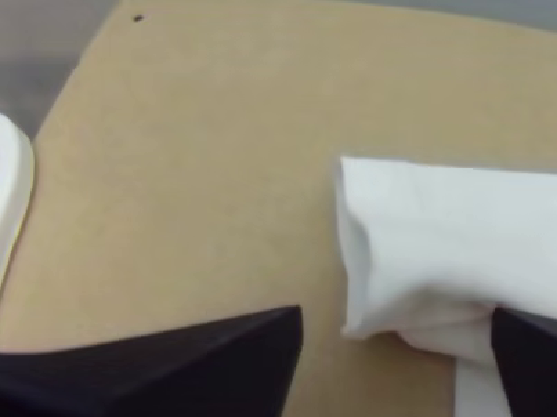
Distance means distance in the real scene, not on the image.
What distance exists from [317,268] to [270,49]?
134 millimetres

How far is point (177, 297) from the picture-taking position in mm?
178

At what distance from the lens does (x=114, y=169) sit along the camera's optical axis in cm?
21.4

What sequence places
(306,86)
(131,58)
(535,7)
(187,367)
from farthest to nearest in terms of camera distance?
1. (535,7)
2. (131,58)
3. (306,86)
4. (187,367)

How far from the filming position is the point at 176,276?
0.183 meters

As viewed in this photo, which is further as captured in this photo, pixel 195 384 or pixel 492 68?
pixel 492 68

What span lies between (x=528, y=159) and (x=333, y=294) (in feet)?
0.382

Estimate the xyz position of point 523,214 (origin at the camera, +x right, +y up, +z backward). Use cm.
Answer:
(9.4, -0.3, -16.7)

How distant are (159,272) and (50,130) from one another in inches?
4.35

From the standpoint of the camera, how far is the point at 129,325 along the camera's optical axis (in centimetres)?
17.3

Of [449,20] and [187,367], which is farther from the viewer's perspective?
[449,20]

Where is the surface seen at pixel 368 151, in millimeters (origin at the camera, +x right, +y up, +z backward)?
(40, 26, -210)

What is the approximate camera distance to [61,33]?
48.5cm

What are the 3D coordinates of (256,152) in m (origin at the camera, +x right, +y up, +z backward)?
(-0.010, 0.025, -0.214)

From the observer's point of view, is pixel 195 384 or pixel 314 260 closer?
pixel 195 384

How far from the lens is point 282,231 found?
19.1 centimetres

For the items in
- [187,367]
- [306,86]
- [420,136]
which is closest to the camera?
[187,367]

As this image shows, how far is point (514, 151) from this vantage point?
0.678 feet

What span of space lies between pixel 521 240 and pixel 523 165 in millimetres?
62

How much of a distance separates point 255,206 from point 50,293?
0.096 meters

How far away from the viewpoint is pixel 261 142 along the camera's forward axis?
21.7cm

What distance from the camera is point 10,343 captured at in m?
0.170

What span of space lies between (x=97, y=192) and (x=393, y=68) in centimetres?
16.2
